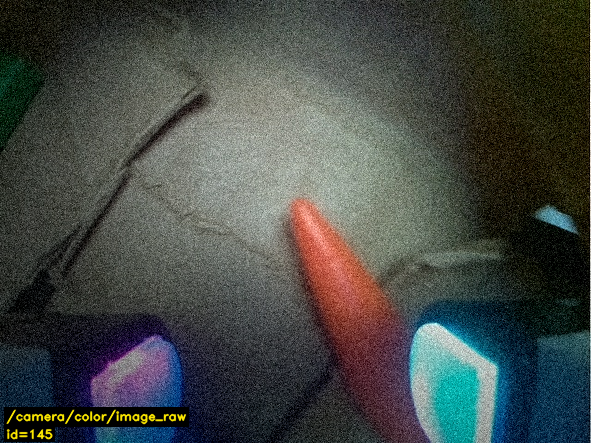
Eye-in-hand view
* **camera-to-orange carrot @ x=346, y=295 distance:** 9.6 centimeters
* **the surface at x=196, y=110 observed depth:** 11.6 centimeters
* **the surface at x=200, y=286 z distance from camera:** 11.4 centimeters
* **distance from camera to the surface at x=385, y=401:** 9.8 centimeters
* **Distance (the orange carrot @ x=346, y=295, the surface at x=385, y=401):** 3.9 centimeters
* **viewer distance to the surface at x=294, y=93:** 12.1 centimeters
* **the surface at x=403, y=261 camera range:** 12.5 centimeters
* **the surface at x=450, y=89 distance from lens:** 10.7 centimeters
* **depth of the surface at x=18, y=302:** 9.7 centimeters
